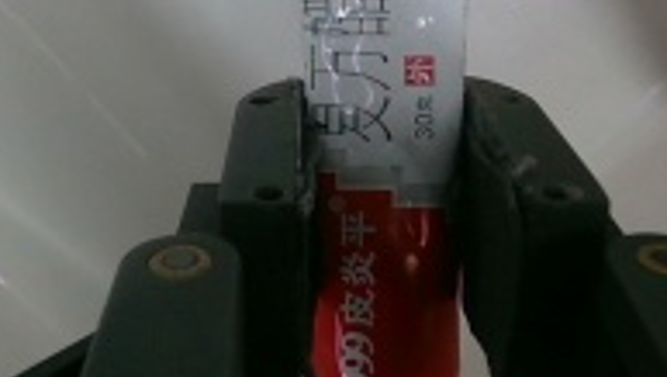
<question>Guess how far the tube @ (385, 36) is from the lens. Answer in mm. No need to be exact.</question>
<answer>85 mm</answer>
<question>What's the as-the-crow-flies distance from the spot at pixel (150, 313) to the tube @ (385, 36)? Answer in mm. No need to be exact.</question>
<answer>40 mm</answer>
<question>Work out how far the spot at pixel (444, 178) is from the camera's viewpoint. Answer in mm. No need to be exact.</question>
<answer>93 mm</answer>
<question>How far does the spot at pixel (150, 313) lie from the point of view of this shot? Answer in mm. No need to be exact.</question>
<answer>65 mm</answer>
<question>Depth reading at the spot at pixel (371, 15)? Answer in mm. No need to be exact.</question>
<answer>84 mm</answer>
<question>camera to the spot at pixel (108, 212) distance pls
Answer in mm. No need to be exact.</question>
<answer>150 mm</answer>
